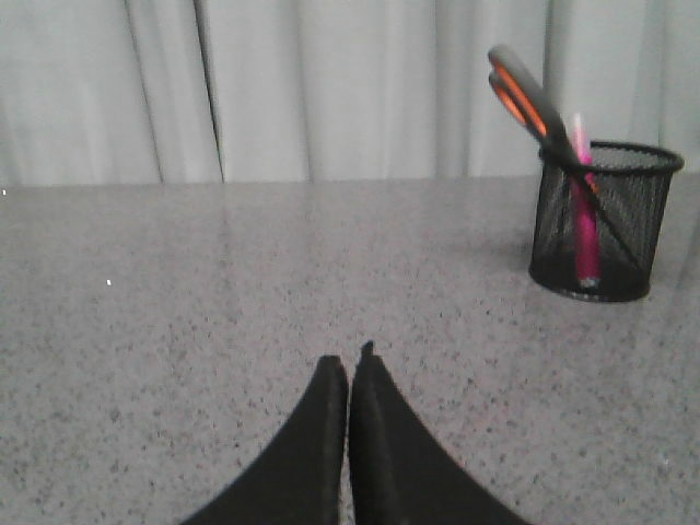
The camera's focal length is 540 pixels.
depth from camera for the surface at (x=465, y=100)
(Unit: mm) 642
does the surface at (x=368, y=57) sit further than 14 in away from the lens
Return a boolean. true
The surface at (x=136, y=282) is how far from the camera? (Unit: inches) 15.8
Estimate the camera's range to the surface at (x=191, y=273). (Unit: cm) 41.5
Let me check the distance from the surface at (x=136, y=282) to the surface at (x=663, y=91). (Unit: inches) 25.9
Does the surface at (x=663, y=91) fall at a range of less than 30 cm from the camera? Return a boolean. false
